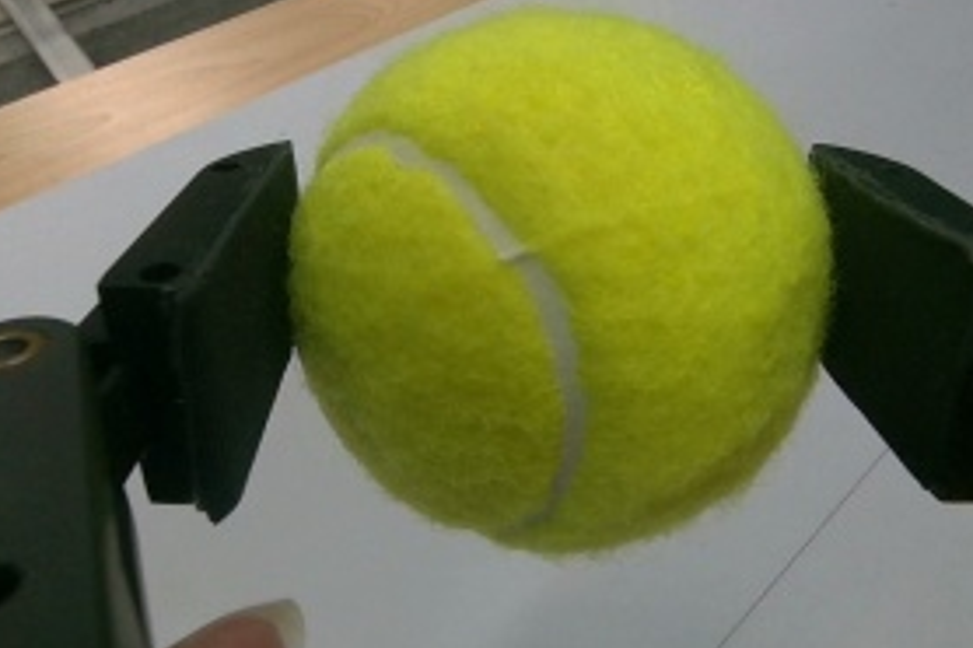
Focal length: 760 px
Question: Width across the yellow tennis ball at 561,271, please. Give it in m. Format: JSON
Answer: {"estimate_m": 0.068}

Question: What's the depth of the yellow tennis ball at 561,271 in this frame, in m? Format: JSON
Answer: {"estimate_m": 0.079}

